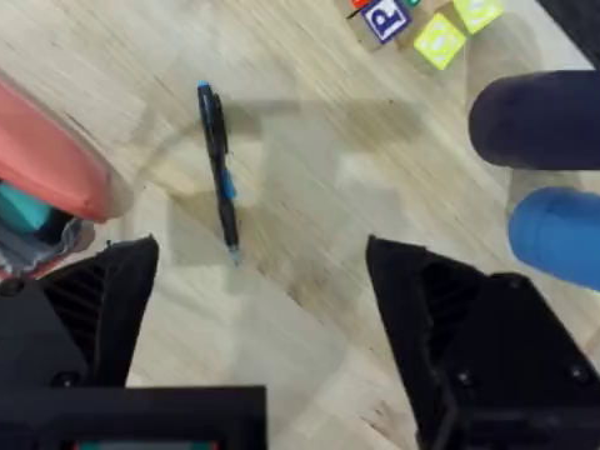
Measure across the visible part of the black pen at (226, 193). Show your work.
Physical size ≈ 14.7 cm
Opposite edges: (206, 83), (239, 264)
Size in the image = √((239 − 206)² + (264 − 83)²) = 184 px
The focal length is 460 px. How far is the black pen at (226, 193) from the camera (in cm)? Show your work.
Distance = focal length × physical size / size in the image = 460 × 14.7 / 184 = 36.8 cm
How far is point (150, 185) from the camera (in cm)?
36.3
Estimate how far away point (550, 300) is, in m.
0.422
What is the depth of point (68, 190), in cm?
28.0
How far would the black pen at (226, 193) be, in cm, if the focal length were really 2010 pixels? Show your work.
Distance = focal length × physical size / size in the image = 2010 × 14.7 / 184 = 160.6 cm
